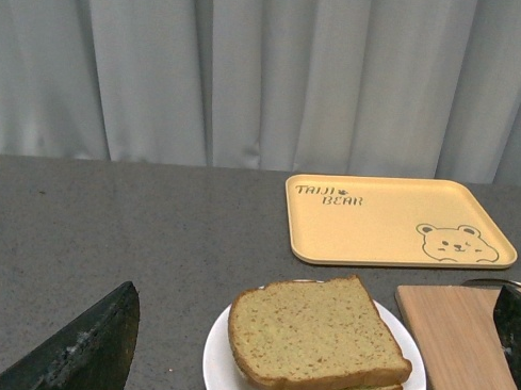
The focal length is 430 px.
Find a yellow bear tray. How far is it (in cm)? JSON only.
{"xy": [346, 220], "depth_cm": 63.9}
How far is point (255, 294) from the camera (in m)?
0.383
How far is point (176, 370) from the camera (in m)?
0.397
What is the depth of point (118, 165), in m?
0.747
